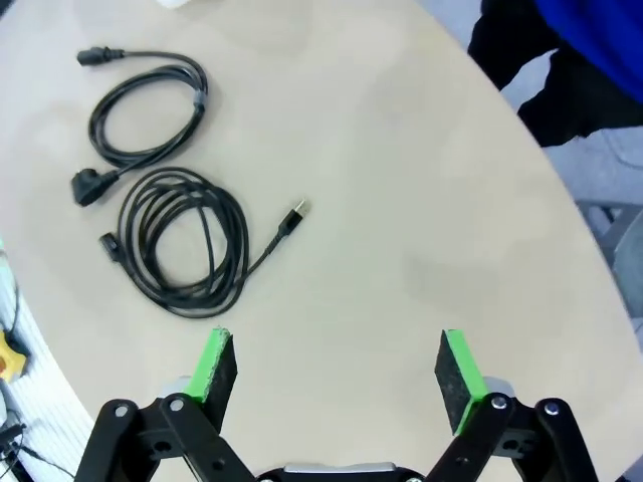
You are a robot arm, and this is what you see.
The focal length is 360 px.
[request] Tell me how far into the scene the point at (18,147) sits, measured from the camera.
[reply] Approx. 0.366 metres.
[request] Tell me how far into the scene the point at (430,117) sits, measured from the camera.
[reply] Approx. 0.314 metres.
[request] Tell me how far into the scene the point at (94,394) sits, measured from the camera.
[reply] Approx. 0.358 metres.
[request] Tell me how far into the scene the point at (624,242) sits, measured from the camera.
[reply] Approx. 0.721 metres.
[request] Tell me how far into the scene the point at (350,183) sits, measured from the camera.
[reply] Approx. 0.323 metres.
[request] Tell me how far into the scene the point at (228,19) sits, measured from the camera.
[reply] Approx. 0.330 metres.
